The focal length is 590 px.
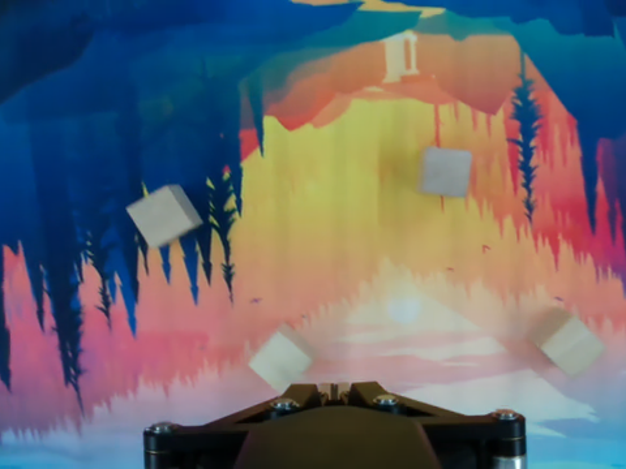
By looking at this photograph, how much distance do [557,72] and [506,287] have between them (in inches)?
5.81

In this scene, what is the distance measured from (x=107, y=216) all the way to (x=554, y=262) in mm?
307

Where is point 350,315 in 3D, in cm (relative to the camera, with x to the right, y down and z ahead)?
(2.6, 5.7, 40.7)

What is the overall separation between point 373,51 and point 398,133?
0.056 meters

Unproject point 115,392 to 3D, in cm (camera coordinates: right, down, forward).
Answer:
(-13.8, 11.1, 41.7)

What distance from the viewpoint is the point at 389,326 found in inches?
15.99

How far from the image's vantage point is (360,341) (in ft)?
1.338

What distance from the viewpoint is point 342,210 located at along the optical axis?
401 mm

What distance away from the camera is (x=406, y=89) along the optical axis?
39.3cm

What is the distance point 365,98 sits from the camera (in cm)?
39.4

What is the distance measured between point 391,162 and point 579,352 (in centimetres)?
17.3

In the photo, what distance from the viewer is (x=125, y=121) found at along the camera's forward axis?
402 mm

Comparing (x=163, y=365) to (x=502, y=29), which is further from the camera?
(x=163, y=365)

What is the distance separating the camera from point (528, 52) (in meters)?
0.387

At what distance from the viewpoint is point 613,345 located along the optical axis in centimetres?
40.0

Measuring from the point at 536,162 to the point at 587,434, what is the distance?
0.639 feet

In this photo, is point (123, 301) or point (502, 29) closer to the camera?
point (502, 29)

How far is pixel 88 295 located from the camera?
0.413 metres

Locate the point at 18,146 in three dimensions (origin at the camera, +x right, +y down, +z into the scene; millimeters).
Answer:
(-197, -59, 406)

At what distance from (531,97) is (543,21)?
0.161ft
